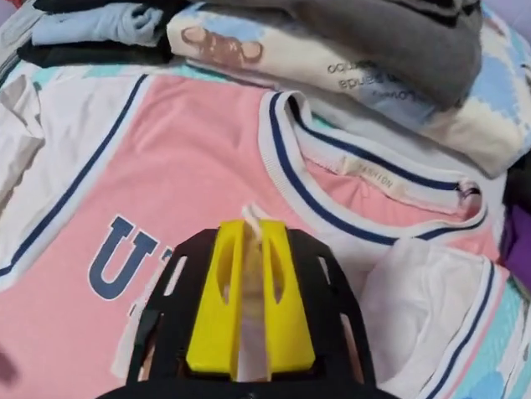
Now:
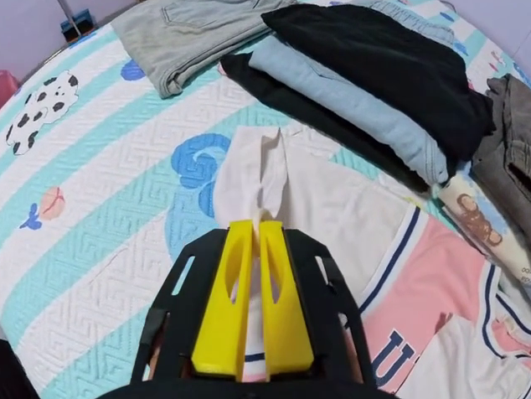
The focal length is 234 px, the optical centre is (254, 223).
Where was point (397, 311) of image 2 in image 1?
[117, 192]
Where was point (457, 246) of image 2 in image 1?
[212, 92]
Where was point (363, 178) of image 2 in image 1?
[99, 81]
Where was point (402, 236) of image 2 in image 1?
[122, 110]
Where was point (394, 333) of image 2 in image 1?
[118, 220]
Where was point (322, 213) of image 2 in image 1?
[55, 127]
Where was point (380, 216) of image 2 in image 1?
[104, 104]
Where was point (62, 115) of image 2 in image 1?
out of view
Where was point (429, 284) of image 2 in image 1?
[162, 148]
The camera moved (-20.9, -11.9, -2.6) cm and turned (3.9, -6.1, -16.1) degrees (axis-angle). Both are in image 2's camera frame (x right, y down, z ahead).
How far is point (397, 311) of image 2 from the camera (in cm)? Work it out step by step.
Match in image 1: (117, 192)
Lens distortion: too large to triangulate
Depth ≈ 19.0 cm
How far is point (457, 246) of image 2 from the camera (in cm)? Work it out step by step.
Match in image 1: (212, 92)
Lens distortion: too large to triangulate
Depth ≈ 19.9 cm
